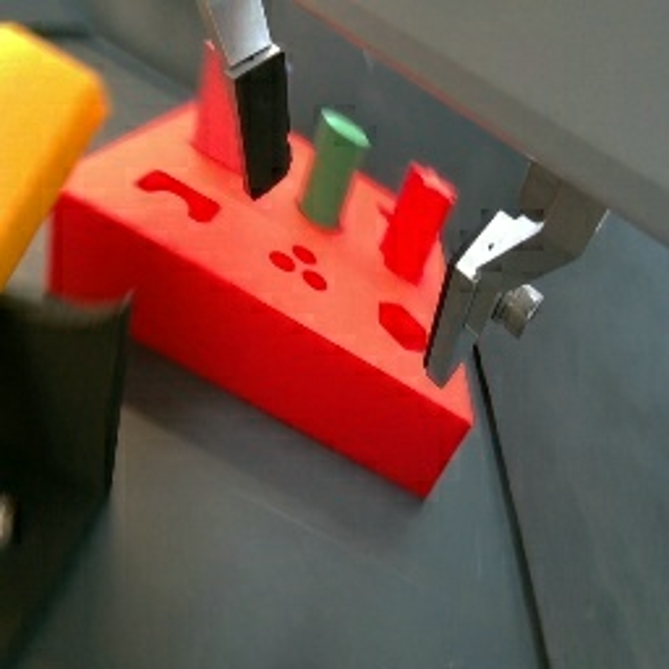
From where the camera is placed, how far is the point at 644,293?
0.317m

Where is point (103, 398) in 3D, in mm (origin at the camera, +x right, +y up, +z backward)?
(-76, -17, -138)

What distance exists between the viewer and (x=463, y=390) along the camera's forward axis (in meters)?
0.227

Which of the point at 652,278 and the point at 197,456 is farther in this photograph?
the point at 652,278

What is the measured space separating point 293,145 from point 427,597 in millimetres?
296

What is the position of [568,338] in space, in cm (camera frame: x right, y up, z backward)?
(19.6, -0.3, -32.8)

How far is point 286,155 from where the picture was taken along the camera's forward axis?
0.535ft

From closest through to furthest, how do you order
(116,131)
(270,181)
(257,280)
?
(270,181) → (257,280) → (116,131)

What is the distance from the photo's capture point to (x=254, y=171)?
0.158 meters

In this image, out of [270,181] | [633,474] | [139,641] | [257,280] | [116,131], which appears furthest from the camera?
[116,131]

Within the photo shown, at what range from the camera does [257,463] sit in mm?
205

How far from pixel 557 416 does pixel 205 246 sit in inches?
9.78

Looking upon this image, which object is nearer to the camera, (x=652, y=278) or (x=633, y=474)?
(x=633, y=474)

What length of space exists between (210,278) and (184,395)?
0.050m

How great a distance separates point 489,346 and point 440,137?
22.9 cm

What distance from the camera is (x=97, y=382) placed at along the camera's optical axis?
13.6cm

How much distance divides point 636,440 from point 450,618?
147mm

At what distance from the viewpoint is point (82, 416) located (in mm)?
143

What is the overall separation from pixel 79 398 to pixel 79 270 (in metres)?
0.090

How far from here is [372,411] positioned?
21.8 centimetres

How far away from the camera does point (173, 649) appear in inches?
5.58

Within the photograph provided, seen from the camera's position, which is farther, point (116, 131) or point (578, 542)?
point (116, 131)

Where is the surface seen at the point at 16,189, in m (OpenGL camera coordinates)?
(-0.095, 0.033, -0.124)
